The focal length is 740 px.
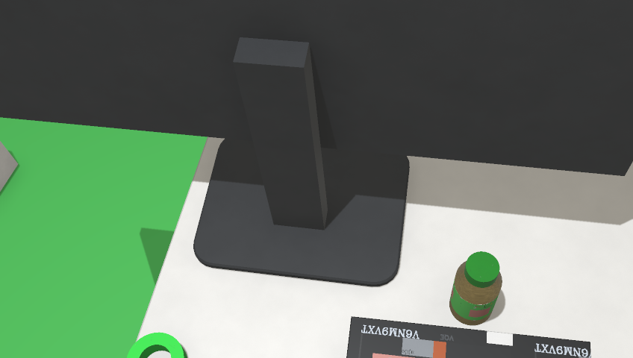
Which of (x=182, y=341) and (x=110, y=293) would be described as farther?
(x=110, y=293)

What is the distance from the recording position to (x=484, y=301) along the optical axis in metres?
0.68

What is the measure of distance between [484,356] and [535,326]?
4.37 inches

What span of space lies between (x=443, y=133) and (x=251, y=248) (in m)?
0.25

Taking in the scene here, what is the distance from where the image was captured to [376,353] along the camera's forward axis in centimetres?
65.3

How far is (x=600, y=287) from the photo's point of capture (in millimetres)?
747

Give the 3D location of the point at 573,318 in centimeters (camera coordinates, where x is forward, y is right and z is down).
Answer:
(73.2, 25.4, 13.8)

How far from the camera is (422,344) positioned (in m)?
0.65

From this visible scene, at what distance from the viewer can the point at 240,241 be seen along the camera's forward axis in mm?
789

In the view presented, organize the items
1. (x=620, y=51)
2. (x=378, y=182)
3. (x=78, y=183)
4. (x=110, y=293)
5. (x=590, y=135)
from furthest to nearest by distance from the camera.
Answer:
(x=78, y=183) > (x=110, y=293) > (x=378, y=182) > (x=590, y=135) > (x=620, y=51)

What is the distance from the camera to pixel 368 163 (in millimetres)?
828

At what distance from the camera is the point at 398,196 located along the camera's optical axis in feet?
2.64

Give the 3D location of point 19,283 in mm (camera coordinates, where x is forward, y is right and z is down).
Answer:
(1536, -615, 217)

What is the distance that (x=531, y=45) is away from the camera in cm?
53.8

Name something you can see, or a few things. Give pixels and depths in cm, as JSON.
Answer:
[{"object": "monitor", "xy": [330, 97], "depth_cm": 63.0}, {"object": "bottle", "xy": [475, 289], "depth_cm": 67.2}]

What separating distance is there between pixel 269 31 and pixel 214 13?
0.04 m

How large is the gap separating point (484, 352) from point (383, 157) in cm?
26.4

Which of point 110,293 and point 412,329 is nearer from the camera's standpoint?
point 412,329
